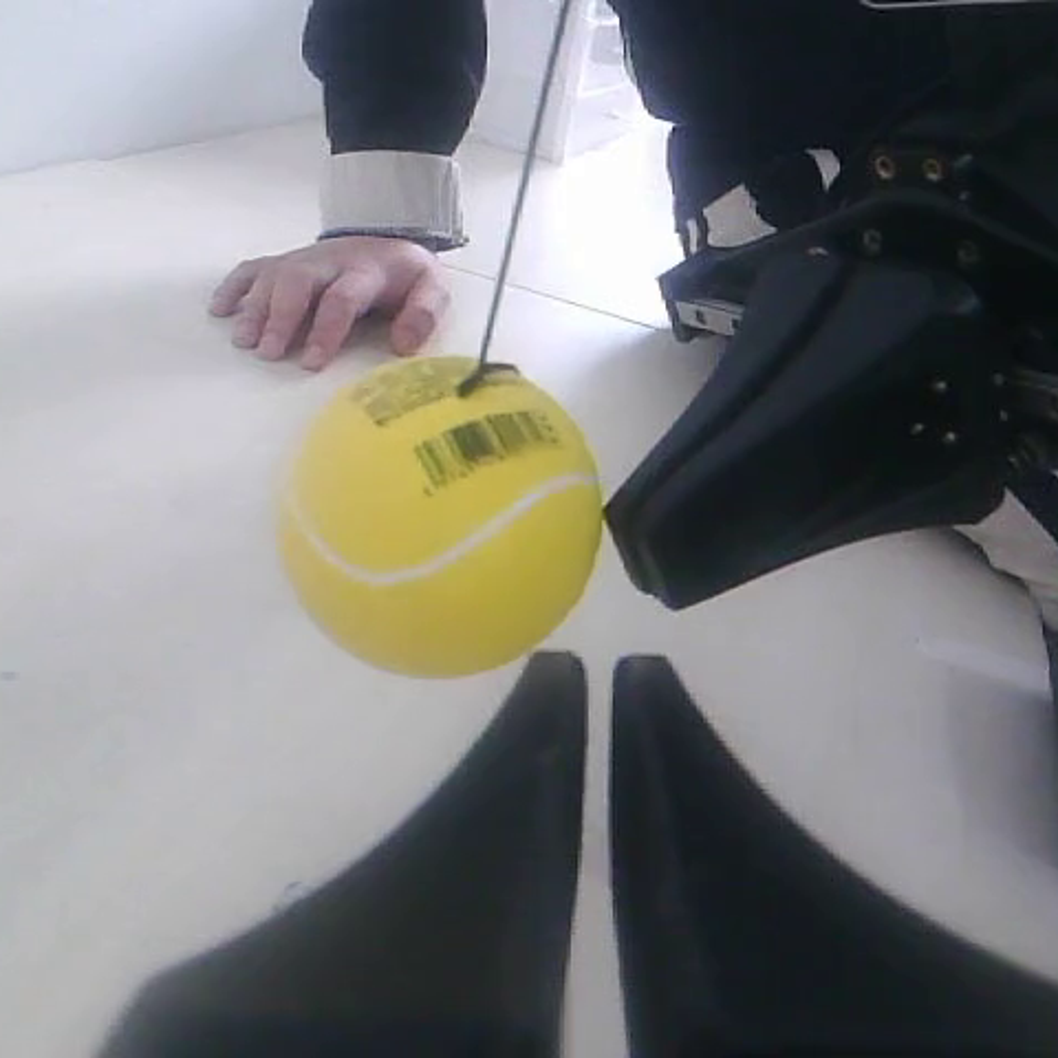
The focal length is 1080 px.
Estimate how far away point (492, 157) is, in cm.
111.2
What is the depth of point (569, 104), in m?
1.12
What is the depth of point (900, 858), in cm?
34.9
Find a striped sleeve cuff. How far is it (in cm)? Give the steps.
Pixel: (382, 192)
Endpoints: (322, 201), (459, 201)
Apparent size = 459 − 322 = 137 px
True size ≈ 8.5 cm
Depth = focal length × true size / apparent size = 1080 × 8.5 / 137 = 67.0 cm
